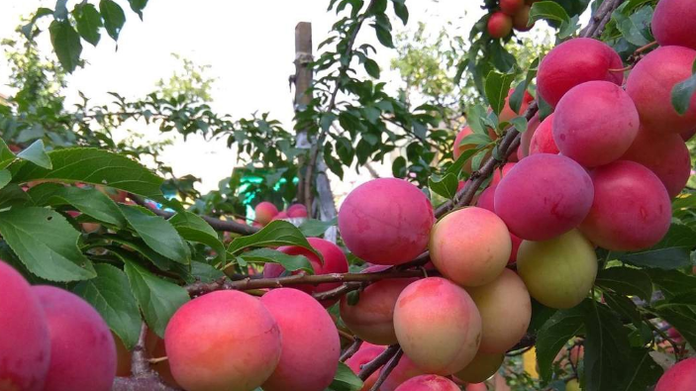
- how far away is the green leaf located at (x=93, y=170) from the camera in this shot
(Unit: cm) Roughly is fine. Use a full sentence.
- The distance from the camera to the green leaf located at (x=93, y=170) comes out to 30 cm.
